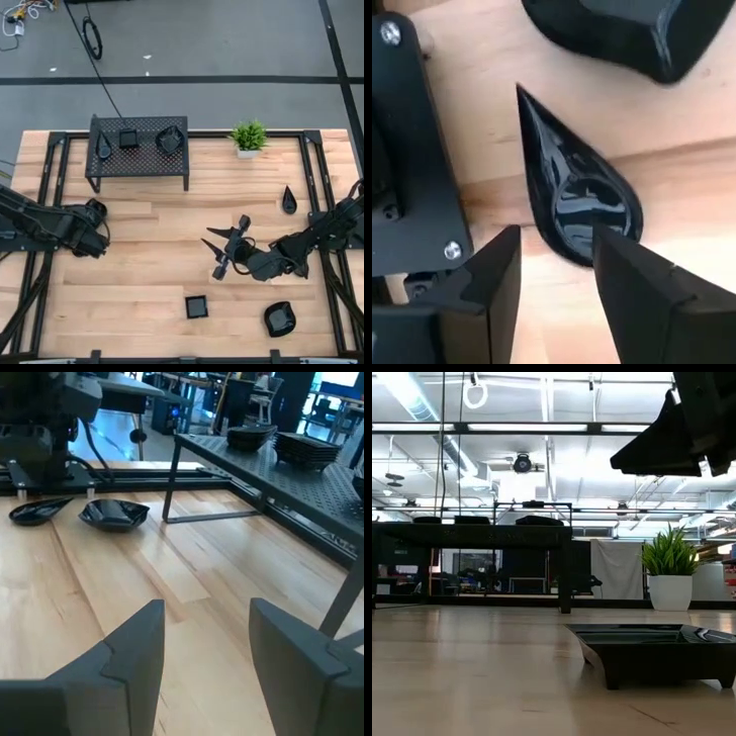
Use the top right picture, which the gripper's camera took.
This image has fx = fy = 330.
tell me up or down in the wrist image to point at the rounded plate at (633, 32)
up
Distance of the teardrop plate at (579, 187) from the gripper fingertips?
50 mm
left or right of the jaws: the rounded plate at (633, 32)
right
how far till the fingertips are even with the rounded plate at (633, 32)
40 mm
